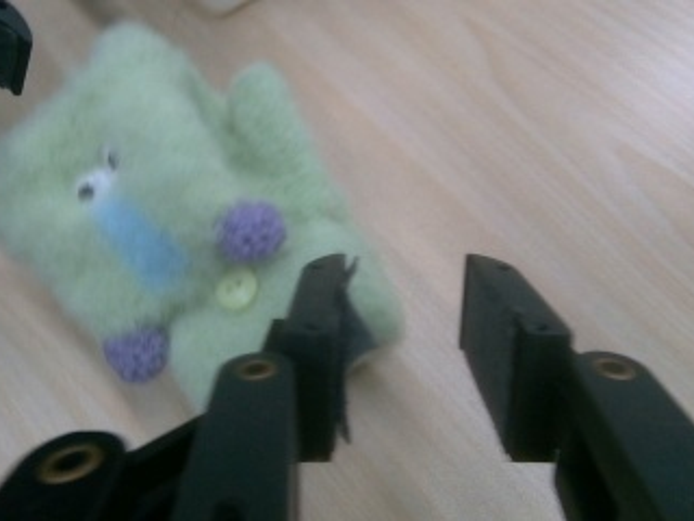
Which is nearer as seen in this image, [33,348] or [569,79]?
[33,348]

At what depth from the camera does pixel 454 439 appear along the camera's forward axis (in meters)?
0.14

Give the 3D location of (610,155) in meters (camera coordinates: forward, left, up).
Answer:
(0.177, -0.101, 0.040)

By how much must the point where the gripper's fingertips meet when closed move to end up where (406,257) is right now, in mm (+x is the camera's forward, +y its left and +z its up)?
(47, -8, 8)

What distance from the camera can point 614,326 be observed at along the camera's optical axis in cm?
14.9

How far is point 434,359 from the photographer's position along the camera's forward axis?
0.14 meters

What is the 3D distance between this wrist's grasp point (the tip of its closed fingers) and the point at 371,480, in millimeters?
58

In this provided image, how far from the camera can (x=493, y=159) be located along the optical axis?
0.576ft

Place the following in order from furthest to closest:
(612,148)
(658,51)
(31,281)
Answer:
(658,51), (612,148), (31,281)

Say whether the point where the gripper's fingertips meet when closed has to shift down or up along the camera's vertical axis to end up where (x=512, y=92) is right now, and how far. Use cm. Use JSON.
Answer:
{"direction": "up", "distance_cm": 7.5}

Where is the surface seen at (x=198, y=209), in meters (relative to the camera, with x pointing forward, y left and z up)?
(0.119, 0.037, 0.013)

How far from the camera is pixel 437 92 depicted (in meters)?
0.19

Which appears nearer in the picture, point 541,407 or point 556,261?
point 541,407

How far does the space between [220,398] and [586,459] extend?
0.162 feet

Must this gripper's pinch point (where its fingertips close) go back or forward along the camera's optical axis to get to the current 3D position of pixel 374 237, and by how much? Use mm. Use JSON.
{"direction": "forward", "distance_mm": 50}

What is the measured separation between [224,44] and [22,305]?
125 mm

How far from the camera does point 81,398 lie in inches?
5.50

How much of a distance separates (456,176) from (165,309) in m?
0.11

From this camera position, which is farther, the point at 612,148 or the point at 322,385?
the point at 612,148

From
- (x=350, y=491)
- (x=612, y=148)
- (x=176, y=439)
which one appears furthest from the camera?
(x=612, y=148)

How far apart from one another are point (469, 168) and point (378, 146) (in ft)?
0.11

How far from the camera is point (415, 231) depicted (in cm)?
16.3

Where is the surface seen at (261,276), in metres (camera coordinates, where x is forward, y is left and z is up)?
(0.102, 0.018, -0.003)

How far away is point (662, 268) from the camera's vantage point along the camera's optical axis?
0.16m

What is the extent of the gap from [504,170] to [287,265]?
109mm

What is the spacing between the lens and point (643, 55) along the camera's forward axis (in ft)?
0.65

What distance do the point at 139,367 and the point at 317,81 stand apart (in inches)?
4.98
